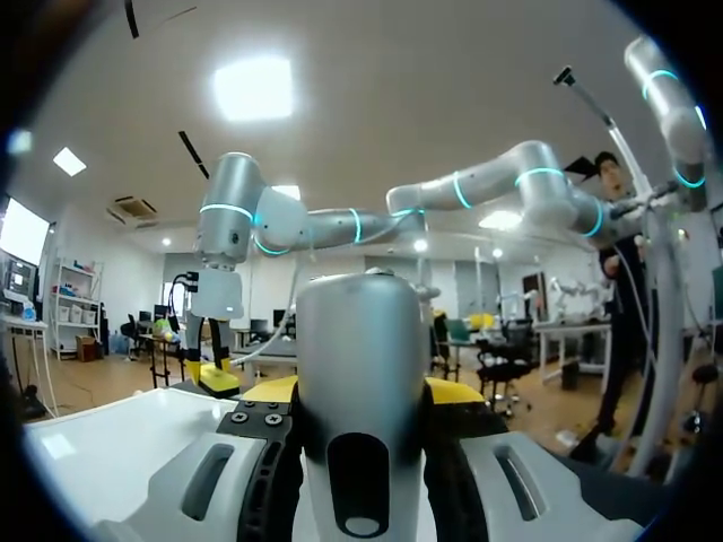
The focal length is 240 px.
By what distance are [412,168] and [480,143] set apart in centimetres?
86.2

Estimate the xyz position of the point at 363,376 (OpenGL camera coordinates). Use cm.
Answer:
(-0.1, -3.1, -7.3)

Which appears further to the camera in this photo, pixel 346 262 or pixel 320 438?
pixel 346 262

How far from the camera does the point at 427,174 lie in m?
2.640

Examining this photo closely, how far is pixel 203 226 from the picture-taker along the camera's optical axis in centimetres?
30.0

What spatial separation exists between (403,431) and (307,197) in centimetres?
337.7

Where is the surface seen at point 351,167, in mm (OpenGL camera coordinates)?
(-175, 1287, -2544)

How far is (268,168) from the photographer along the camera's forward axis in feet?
7.880

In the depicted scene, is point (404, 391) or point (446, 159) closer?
point (404, 391)

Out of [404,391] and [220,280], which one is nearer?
[404,391]

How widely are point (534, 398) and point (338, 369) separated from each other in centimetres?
294.1

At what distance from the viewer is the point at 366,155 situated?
2.327 m

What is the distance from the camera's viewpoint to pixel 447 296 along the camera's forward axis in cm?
500.5

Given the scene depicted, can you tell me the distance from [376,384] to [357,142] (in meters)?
2.490

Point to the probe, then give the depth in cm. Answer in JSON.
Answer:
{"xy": [362, 374], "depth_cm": 7.3}

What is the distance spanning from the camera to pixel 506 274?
4.717m

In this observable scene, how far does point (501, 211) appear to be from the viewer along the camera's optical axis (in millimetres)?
3371

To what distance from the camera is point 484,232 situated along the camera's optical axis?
4284 mm
